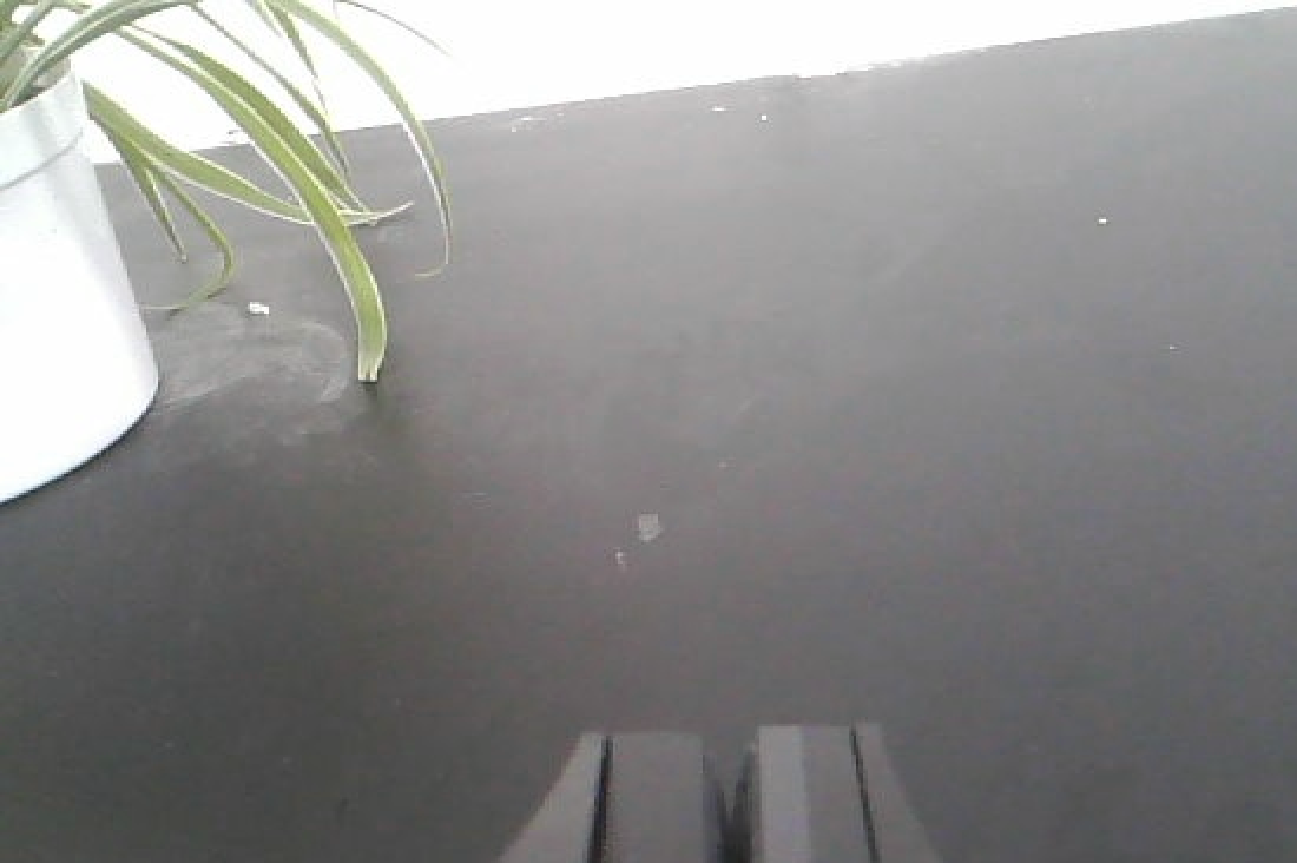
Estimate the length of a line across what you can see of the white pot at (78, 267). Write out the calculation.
True span: about 14.2 cm
Edges: (78, 83), (78, 463)
Span in the image = 463 - 83 = 380 px
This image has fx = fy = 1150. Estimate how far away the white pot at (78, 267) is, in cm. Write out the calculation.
Depth = focal length * true span / span in the image = 1150 * 14.2 / 380 = 43.0 cm
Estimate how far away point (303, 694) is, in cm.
33.5
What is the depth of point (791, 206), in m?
0.580
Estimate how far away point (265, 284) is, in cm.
58.6
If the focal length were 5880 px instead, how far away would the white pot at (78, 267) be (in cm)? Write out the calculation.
Depth = focal length * true span / span in the image = 5880 * 14.2 / 380 = 219.7 cm
